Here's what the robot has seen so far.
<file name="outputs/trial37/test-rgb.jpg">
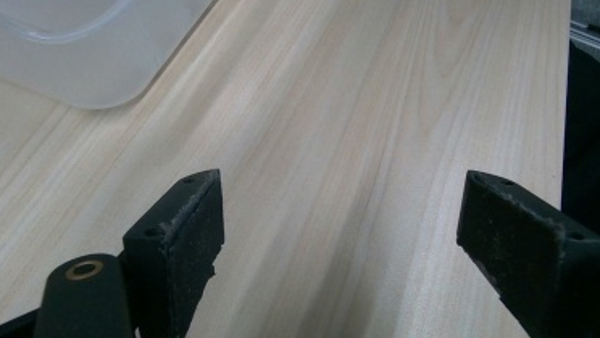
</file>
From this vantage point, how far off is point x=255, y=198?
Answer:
0.148 m
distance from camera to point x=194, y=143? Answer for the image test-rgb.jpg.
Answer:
0.156 m
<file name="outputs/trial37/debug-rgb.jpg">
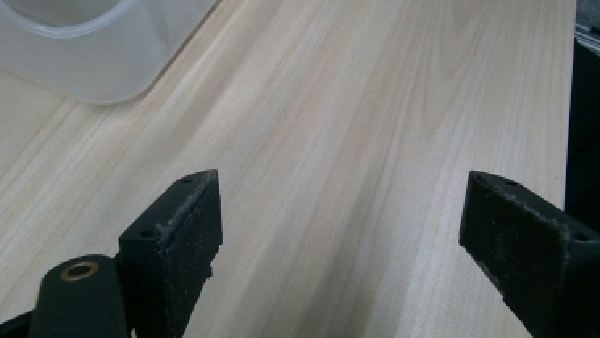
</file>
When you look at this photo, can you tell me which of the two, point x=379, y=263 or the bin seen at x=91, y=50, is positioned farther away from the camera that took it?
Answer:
Point x=379, y=263
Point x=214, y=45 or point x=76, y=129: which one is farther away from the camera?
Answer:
Point x=214, y=45
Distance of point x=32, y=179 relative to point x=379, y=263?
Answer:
0.144 m
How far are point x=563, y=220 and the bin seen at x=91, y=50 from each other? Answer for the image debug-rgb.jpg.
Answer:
0.143 m
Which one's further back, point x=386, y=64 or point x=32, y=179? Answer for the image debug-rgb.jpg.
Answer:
Point x=386, y=64
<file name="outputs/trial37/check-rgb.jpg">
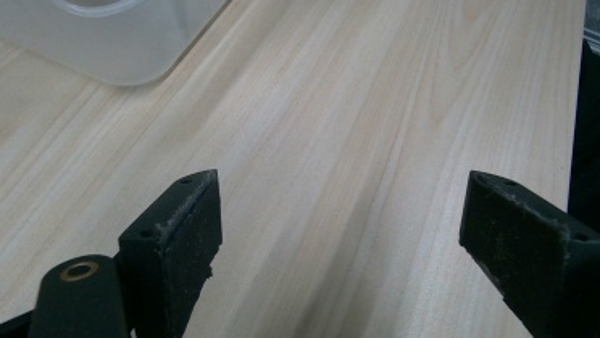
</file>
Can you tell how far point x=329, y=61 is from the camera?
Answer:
0.184 m
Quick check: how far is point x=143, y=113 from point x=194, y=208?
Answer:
0.102 m
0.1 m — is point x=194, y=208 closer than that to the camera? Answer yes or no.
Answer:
Yes
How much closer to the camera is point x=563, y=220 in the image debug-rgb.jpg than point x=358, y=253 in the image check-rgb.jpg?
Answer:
0.075 m
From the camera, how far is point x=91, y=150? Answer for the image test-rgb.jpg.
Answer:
0.151 m
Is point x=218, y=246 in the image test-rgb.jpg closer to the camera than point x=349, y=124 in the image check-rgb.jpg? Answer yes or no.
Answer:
Yes
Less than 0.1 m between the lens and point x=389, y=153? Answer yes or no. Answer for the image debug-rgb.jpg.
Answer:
No
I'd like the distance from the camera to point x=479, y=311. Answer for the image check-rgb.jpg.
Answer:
0.135 m
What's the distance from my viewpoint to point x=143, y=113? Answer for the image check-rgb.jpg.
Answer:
0.163 m
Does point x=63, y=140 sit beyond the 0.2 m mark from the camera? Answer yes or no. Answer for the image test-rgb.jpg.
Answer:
No
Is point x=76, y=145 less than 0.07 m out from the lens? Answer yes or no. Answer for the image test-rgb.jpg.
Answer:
No
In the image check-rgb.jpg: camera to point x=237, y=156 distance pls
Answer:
0.157 m
